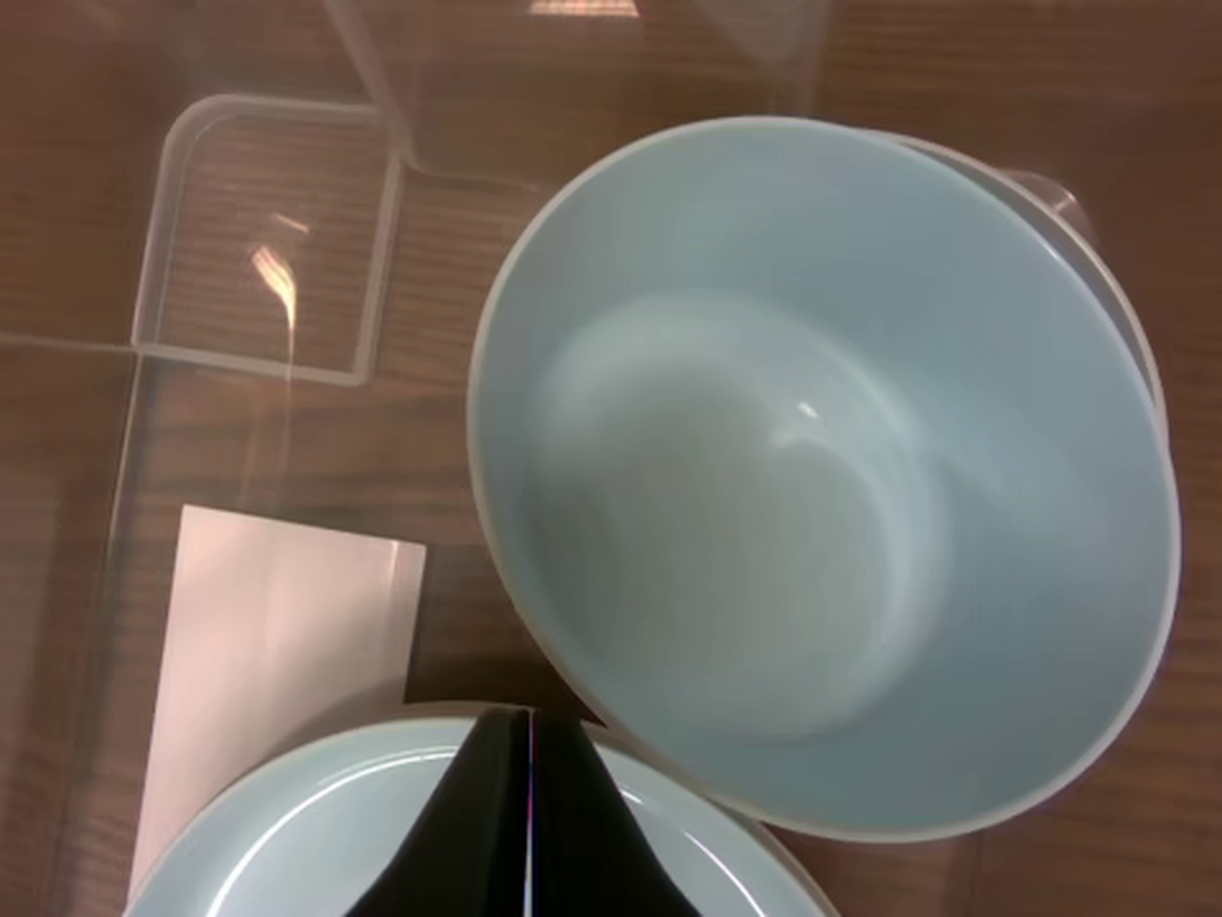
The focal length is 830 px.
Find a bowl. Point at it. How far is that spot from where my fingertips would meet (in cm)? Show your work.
Where the fingertips would meet: pixel (512, 758), depth ≈ 9.5 cm
Bowl: pixel (823, 472), depth ≈ 17.3 cm
Ahead = object depth - fingertip depth = 17.3 - 9.5 = 7.8 cm
Right of the fingertips ≈ 6.5 cm
Down from the fingertips ≈ -3.1 cm
Total distance = √(ahead² + right² + down²) = √(7.8² + 6.5² + (-3.1)²) = 10.6 cm
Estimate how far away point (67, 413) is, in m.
0.251
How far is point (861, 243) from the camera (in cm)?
15.2
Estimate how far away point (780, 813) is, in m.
0.143
